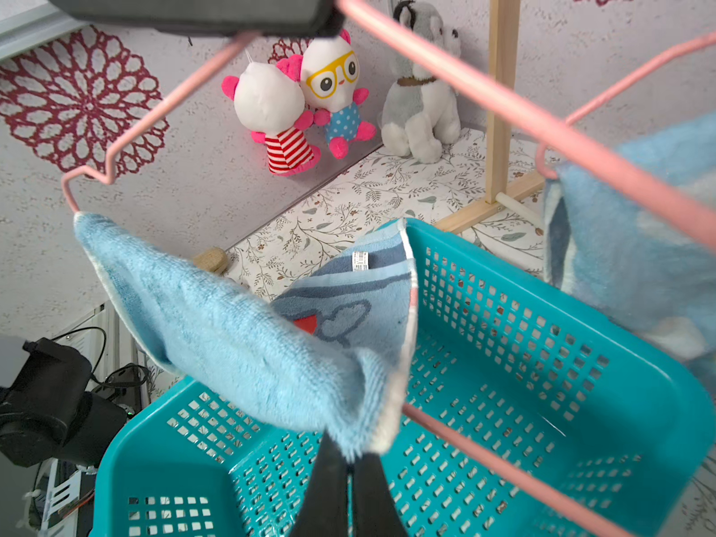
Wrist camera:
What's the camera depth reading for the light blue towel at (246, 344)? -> 123 millimeters
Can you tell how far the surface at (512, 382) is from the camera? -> 288 millimeters
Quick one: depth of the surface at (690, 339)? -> 235 millimeters
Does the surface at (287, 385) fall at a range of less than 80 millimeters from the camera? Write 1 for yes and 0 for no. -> 0
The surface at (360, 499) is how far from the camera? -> 64 millimeters
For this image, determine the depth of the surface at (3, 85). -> 387 millimeters
